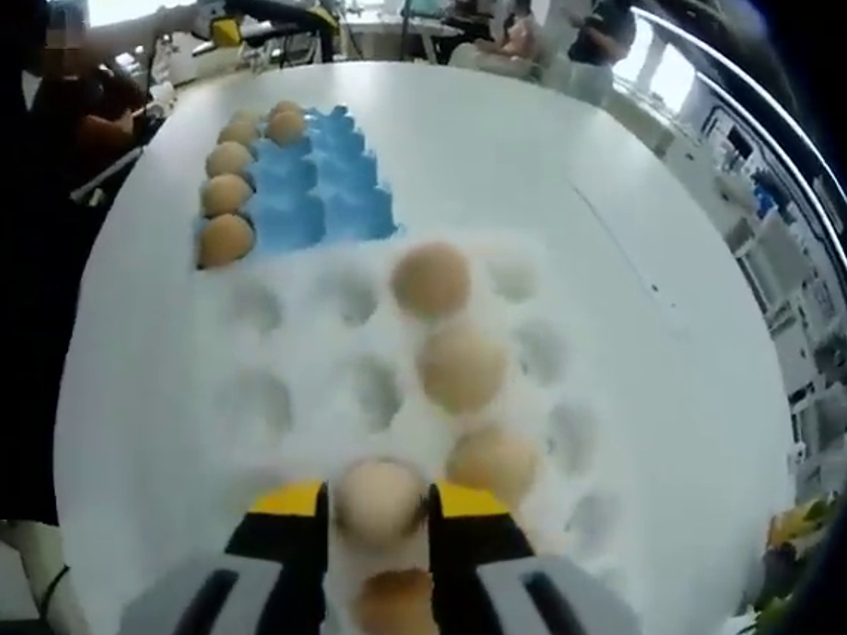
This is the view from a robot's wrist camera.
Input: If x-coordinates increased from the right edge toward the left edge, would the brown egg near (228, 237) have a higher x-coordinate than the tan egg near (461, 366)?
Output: Yes.
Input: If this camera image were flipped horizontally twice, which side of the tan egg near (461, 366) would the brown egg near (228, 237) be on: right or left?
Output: Left.
